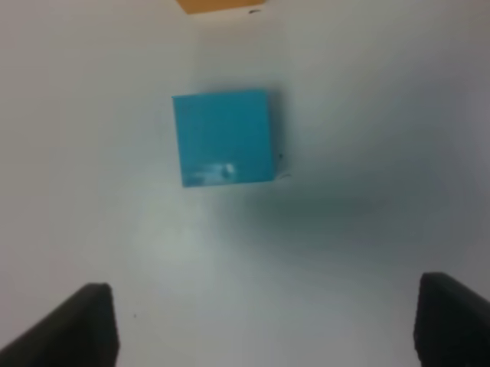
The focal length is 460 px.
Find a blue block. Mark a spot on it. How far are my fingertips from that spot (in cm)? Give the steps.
Where the fingertips would meet: pixel (261, 304), depth ~ 12.0 cm
Blue block: pixel (223, 129), depth ~ 19.1 cm
Ahead = object depth - fingertip depth = 19.1 - 12.0 = 7.1 cm
Right of the fingertips ~ -1.3 cm
Down from the fingertips ~ -5.4 cm
Total distance = sqrt(ahead**2 + right**2 + down**2) = sqrt(7.1**2 + (-1.3)**2 + (-5.4)**2) = 9.0 cm
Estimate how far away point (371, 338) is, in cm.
22.4
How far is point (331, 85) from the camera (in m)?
0.226
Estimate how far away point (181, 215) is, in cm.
23.4
